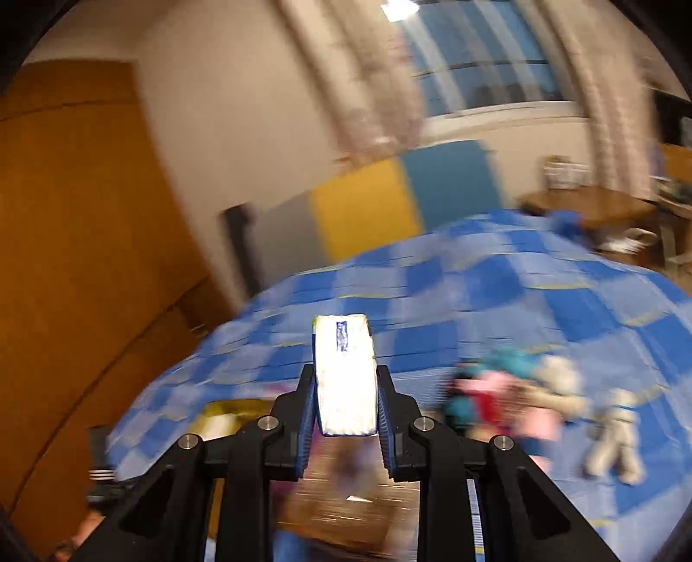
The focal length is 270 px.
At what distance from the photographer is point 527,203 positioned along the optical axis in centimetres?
95.0

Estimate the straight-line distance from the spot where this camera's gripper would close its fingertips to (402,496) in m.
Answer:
0.148

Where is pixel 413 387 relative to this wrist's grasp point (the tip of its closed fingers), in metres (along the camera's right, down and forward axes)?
(0.116, 0.106, 0.293)

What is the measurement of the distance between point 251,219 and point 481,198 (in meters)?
1.096

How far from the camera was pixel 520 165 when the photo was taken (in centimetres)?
98.6

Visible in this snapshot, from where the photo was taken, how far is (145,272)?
1.070 metres

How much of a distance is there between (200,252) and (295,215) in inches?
32.94

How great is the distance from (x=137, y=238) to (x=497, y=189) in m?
1.673

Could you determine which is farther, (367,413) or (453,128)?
(453,128)

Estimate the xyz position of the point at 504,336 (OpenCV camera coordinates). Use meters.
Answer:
(0.298, 0.064, 0.426)

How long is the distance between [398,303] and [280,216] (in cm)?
71.7

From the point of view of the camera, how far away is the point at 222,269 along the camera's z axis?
1580mm

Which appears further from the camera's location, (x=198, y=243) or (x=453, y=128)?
(x=198, y=243)

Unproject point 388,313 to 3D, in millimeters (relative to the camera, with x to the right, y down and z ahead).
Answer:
(117, 30, 689)

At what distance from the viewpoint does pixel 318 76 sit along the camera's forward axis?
2.944 ft

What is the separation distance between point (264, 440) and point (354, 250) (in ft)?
3.326

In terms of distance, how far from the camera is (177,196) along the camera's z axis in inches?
53.77

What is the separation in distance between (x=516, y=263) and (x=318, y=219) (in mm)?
780

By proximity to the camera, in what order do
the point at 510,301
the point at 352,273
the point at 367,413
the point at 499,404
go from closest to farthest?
the point at 367,413 → the point at 499,404 → the point at 510,301 → the point at 352,273

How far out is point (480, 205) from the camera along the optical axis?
34.43 inches

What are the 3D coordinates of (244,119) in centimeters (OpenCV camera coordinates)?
(-53.0, -97.3, 110.1)

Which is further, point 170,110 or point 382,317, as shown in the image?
point 170,110

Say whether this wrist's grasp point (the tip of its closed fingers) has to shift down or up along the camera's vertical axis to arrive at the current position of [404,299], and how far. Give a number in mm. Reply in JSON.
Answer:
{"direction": "up", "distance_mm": 43}

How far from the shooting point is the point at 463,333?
483mm

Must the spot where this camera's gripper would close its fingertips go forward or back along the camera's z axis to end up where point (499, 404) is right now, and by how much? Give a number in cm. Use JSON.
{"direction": "forward", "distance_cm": 13.6}

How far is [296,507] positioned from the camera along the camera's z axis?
197 millimetres

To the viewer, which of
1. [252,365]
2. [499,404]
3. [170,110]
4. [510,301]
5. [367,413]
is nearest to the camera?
[367,413]
